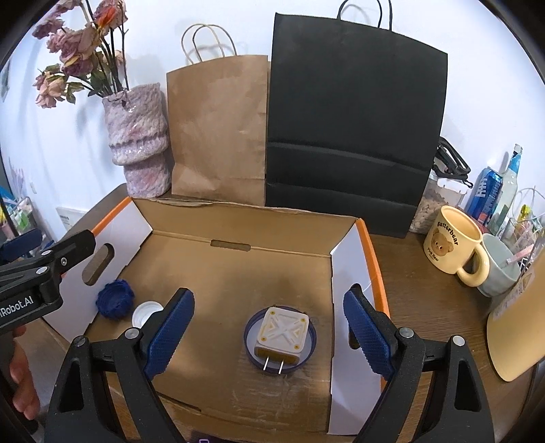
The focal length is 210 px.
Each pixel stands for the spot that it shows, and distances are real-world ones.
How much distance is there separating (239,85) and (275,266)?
280 mm

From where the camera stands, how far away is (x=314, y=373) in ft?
0.518

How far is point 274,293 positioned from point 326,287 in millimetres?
64

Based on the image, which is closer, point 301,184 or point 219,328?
point 219,328

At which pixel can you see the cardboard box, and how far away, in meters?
[238, 218], 0.261 meters

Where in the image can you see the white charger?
[279, 335]

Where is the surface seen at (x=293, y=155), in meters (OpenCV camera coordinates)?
(0.034, -0.106, 0.279)

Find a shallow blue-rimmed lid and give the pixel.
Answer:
[308,344]

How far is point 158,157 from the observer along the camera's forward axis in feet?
1.197

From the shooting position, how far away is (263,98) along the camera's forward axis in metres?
0.281

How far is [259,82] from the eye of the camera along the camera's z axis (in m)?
0.265

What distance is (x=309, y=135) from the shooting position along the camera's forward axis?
258 millimetres

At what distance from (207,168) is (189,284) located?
0.704 feet

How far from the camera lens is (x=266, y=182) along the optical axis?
0.314 metres

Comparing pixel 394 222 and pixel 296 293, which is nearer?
pixel 296 293

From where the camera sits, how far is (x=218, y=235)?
285 mm

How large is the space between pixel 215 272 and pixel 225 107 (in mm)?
255

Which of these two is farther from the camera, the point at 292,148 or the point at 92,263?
the point at 292,148

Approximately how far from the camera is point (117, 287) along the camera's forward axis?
0.198 meters

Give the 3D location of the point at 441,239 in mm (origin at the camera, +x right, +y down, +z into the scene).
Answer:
(266, 13, 244)
